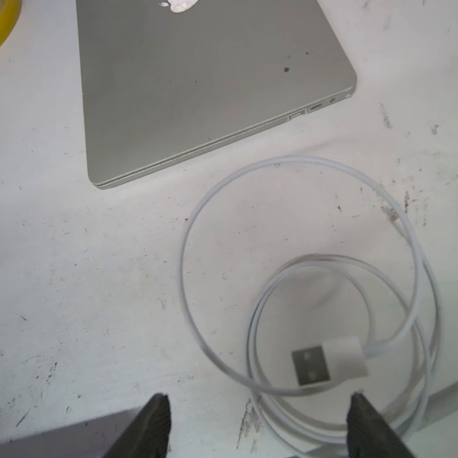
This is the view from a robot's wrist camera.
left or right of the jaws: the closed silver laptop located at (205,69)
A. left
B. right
A
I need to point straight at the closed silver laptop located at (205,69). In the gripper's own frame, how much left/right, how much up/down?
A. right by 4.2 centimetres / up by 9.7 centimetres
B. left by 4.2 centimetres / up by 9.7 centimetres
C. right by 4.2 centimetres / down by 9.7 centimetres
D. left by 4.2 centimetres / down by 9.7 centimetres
B
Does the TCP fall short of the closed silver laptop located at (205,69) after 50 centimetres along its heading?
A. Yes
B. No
B
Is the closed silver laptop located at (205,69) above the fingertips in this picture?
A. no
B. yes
B
